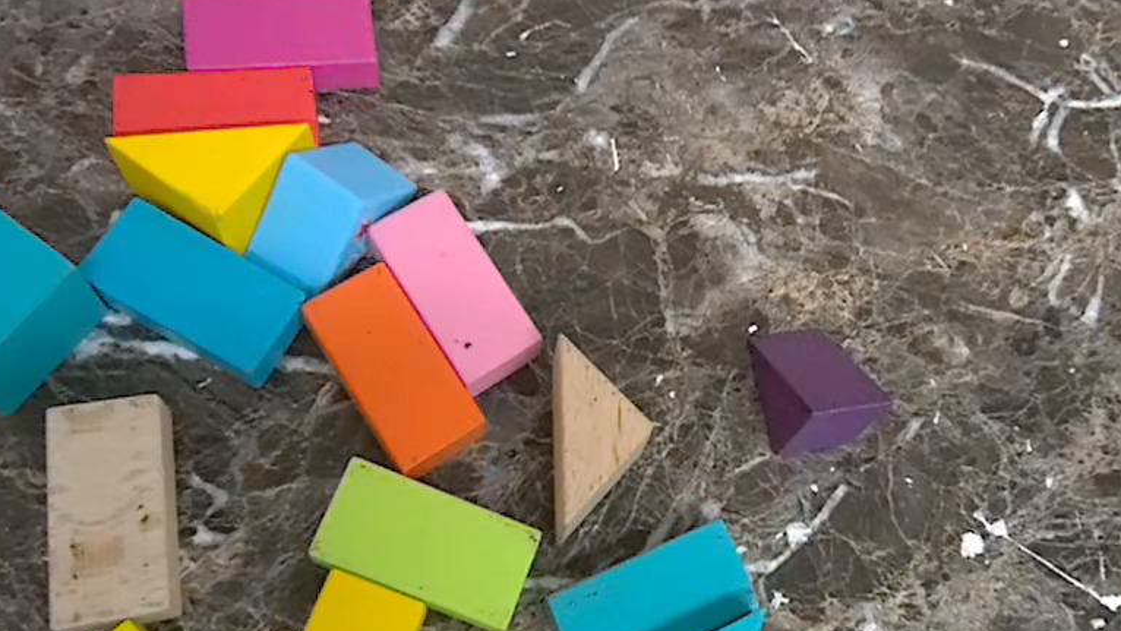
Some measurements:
The longest visible dimension of one of the loose building blocks is 6 centimeters.
